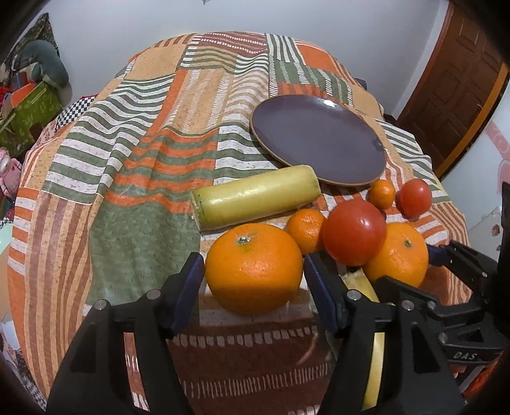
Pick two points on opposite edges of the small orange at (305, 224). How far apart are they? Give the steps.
Actual size ≈ 3.8 cm
Edge pixels: (296, 211), (323, 248)
Apparent size = √((323 - 296)² + (248 - 211)²) = 46 px
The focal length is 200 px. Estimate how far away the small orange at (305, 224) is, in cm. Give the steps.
Distance from the camera = focal length · actual size / apparent size = 200 · 3.8 / 46 = 16.5 cm
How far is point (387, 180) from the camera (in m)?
0.18
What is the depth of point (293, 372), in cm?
9.7
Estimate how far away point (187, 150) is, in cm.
22.2
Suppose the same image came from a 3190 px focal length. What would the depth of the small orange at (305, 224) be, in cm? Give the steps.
Distance from the camera = focal length · actual size / apparent size = 3190 · 3.8 / 46 = 263.5 cm
